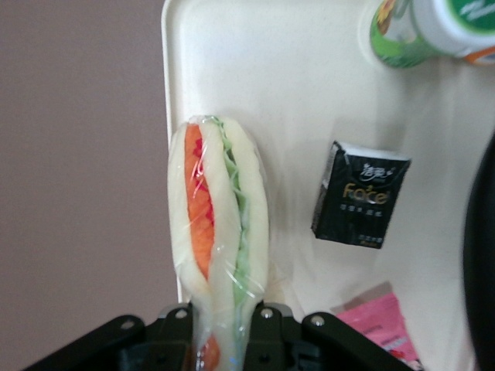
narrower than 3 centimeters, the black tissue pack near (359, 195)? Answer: No.
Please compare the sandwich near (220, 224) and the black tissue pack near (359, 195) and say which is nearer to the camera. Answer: It's the sandwich.
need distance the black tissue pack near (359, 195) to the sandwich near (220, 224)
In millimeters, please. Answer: About 120 millimeters.
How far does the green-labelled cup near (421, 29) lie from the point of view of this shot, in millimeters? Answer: Somewhere near 146 millimeters.
